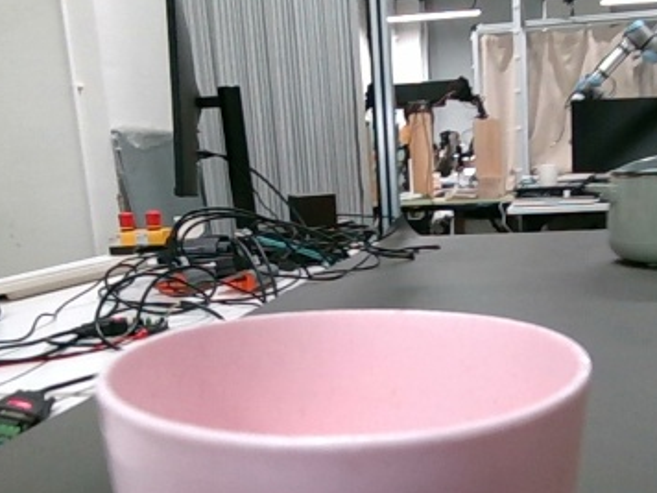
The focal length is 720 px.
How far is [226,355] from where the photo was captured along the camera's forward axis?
12.1 cm

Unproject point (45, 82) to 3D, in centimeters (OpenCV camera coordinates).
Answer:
(-94.3, -54.6, 261.4)

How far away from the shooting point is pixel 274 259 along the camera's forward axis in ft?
4.169

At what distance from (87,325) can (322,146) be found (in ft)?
6.976

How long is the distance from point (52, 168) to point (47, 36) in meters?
0.436

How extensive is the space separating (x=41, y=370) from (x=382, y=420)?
66.0 centimetres

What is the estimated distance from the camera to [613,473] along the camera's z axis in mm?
356

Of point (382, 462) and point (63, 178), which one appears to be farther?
point (63, 178)

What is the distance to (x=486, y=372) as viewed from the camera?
0.113 m

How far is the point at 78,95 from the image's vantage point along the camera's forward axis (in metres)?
2.598

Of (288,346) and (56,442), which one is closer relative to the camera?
(288,346)

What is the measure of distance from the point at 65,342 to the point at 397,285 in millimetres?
444

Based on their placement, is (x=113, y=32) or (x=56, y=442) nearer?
(x=56, y=442)

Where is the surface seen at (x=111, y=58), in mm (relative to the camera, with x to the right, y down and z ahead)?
(-724, -632, 2611)

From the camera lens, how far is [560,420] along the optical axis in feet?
0.265

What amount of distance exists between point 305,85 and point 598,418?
8.552 ft

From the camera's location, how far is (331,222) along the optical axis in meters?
1.618

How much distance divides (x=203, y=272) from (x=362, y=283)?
0.277 m

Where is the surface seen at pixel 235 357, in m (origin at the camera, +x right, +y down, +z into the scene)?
(-0.015, 0.019, 0.121)

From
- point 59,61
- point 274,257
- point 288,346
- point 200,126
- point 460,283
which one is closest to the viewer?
point 288,346

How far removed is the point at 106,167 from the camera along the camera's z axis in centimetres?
261.6

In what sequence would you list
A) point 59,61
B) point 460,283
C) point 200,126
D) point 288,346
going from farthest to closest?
point 59,61 → point 200,126 → point 460,283 → point 288,346

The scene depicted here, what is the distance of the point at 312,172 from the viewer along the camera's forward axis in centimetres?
296.4
